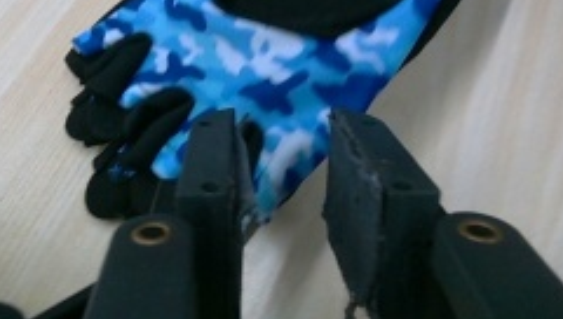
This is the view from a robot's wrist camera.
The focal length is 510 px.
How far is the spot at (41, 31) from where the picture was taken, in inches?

~7.3 inches

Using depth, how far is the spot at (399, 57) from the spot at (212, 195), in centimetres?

~7.6 centimetres

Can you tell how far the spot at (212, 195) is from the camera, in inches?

~2.9 inches

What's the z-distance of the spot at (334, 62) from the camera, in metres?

~0.130 metres

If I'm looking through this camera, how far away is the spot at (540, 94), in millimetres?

~144 millimetres

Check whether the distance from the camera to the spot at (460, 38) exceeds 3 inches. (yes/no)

yes

